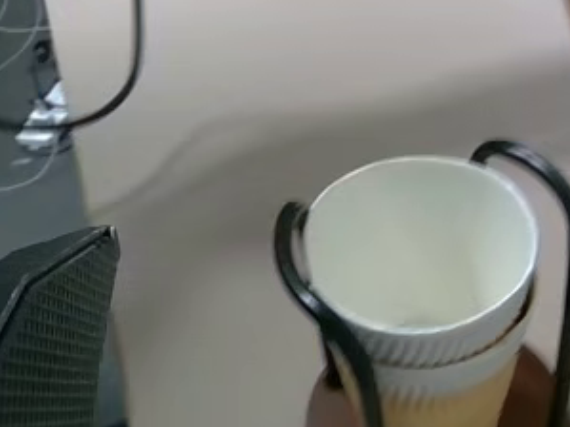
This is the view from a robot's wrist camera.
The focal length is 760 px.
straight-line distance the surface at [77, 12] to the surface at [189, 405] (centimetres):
39.1
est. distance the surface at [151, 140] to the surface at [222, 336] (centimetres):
16.7
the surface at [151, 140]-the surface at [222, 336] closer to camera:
surface at [222, 336]
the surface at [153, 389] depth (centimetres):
34.8
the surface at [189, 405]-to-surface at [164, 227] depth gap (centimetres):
8.3
